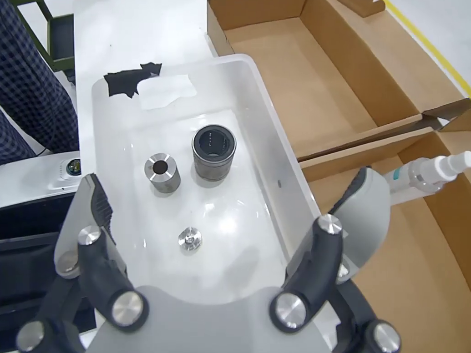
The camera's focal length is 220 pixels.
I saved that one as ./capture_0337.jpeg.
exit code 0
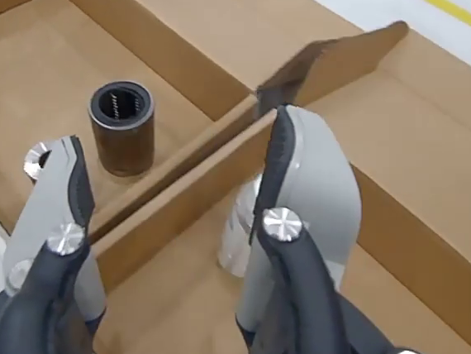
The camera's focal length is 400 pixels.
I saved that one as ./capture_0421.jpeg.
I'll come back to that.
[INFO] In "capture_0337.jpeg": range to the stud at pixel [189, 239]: 9.7 inches
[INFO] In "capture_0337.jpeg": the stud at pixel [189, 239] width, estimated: 1.0 inches
